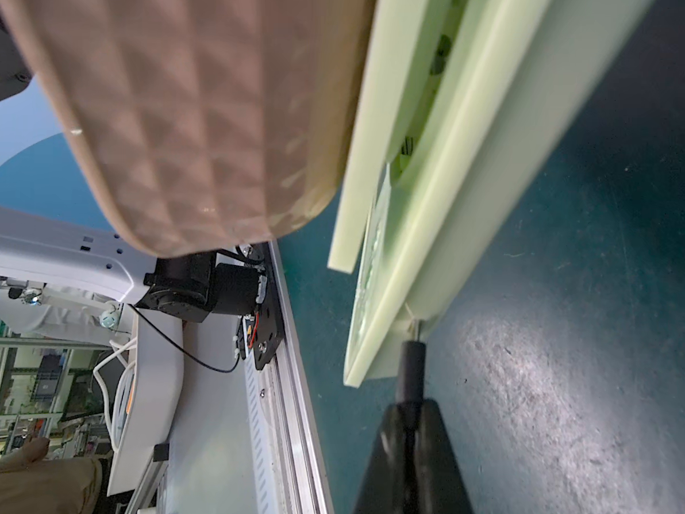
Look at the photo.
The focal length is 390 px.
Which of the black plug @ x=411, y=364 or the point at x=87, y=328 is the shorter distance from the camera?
the black plug @ x=411, y=364
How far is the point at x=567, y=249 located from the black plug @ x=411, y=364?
14.7 centimetres
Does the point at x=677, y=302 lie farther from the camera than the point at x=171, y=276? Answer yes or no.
no
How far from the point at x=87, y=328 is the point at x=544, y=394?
158.9 centimetres
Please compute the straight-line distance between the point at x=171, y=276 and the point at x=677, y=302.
49.0 centimetres
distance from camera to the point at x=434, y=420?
8.8 centimetres
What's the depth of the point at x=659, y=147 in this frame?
16.0 centimetres
